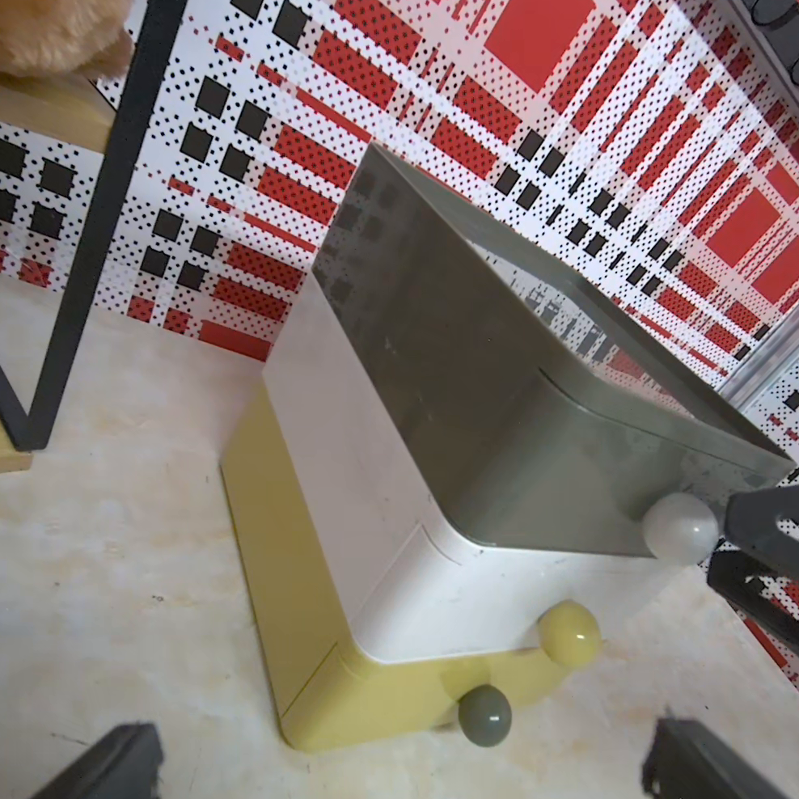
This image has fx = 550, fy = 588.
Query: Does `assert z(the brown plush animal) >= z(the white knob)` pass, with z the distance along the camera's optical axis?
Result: no
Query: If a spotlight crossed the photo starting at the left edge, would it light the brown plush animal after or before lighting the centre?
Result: before
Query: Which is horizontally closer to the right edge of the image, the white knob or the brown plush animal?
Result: the white knob
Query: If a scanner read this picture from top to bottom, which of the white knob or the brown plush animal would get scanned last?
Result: the white knob
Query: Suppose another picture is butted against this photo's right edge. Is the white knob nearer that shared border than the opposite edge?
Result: yes
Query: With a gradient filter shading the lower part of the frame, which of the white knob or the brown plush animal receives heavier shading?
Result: the white knob
